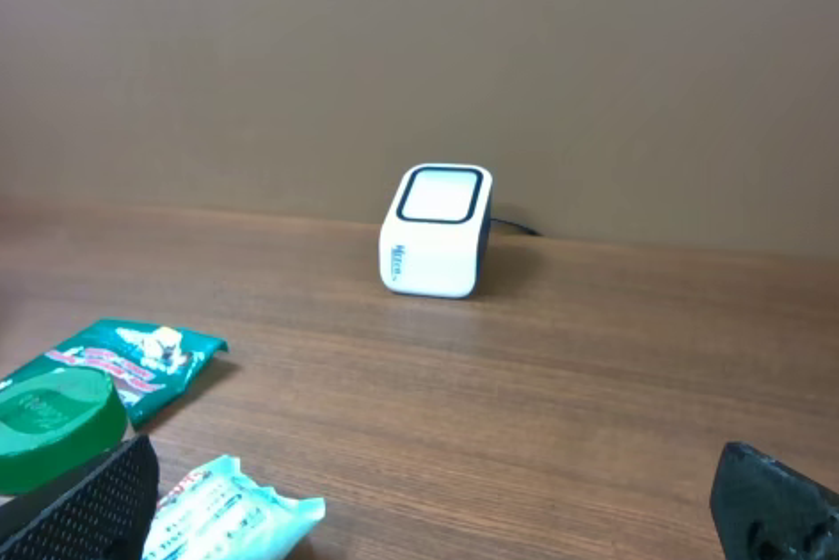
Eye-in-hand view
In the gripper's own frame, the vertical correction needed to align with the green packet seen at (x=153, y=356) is 6.8 inches down.
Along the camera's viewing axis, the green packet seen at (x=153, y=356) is 16.7 inches out.
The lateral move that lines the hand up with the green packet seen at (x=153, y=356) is 8.3 inches left.
